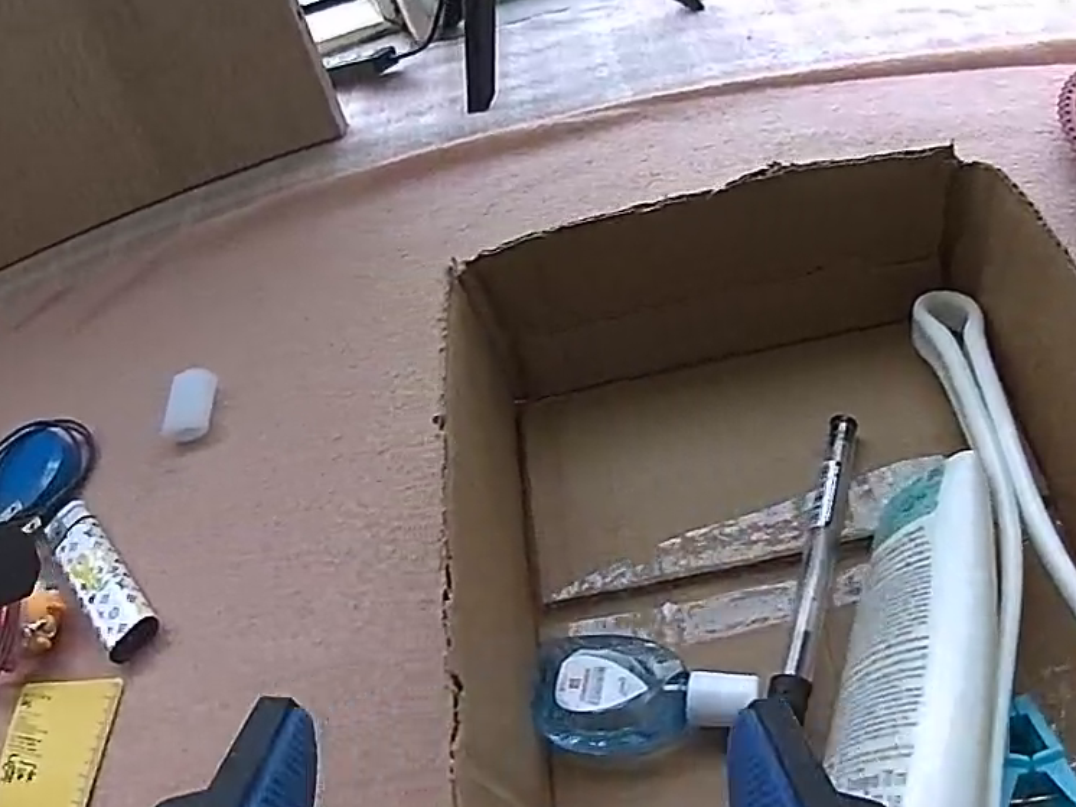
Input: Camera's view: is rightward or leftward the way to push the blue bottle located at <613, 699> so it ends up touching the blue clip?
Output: rightward
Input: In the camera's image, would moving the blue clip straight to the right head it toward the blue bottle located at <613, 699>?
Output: no
